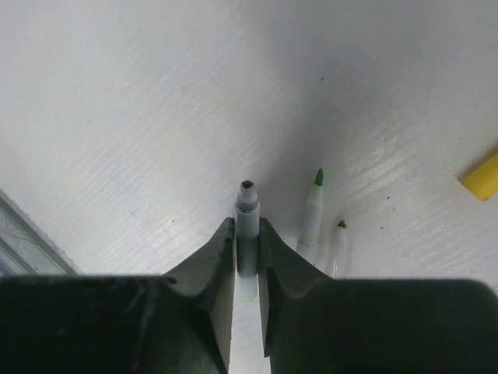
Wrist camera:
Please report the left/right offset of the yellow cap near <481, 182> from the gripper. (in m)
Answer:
0.090m to the right to line up with the yellow cap near <481, 182>.
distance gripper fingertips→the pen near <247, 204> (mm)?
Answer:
That's about 36mm.
